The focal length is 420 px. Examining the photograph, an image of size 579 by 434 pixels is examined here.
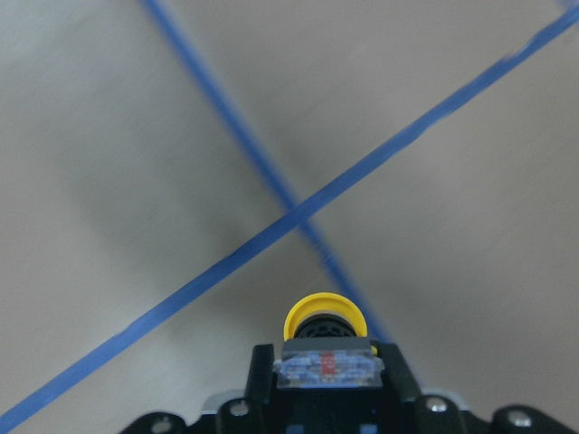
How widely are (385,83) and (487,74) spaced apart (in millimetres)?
73

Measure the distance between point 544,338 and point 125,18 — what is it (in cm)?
34.0

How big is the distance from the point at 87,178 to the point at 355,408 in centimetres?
20.4

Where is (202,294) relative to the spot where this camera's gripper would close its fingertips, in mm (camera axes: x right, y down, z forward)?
(-66, -12, 92)

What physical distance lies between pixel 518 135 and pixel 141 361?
11.19 inches

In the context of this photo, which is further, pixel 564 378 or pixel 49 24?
pixel 564 378

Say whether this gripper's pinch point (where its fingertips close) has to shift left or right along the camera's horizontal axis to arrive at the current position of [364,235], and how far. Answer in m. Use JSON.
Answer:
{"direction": "right", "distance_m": 0.034}

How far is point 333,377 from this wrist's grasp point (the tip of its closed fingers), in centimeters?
3.0

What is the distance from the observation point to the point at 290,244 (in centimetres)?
26.2

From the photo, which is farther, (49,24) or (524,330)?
(524,330)

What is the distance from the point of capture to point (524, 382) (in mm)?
273

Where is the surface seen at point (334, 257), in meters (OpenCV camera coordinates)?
(0.027, 0.024, 0.265)

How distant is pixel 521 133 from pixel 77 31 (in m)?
0.30

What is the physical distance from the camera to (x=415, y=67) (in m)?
0.28

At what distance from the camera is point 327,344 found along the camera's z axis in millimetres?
148

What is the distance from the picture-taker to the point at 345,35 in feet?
0.91

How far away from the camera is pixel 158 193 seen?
0.835 feet

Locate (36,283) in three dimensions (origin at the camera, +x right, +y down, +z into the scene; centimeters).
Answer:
(-14.7, 3.7, 24.1)

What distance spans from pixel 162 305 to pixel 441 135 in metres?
0.21

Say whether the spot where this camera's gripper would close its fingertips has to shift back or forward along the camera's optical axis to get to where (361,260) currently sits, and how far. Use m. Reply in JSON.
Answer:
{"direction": "forward", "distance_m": 0.106}

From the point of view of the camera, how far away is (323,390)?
0.417 ft

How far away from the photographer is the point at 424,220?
27.4cm

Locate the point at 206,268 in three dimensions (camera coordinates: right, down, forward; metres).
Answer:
(-0.052, 0.030, 0.254)

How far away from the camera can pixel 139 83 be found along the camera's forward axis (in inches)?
10.20

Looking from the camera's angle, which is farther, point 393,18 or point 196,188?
point 393,18
